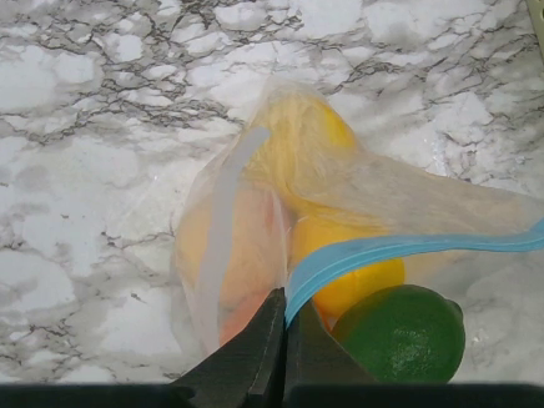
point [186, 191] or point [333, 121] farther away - point [186, 191]
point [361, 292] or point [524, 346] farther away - point [524, 346]
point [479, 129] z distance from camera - 371 mm
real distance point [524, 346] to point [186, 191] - 288 mm
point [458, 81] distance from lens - 375 mm
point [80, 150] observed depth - 396 mm
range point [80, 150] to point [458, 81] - 299 mm
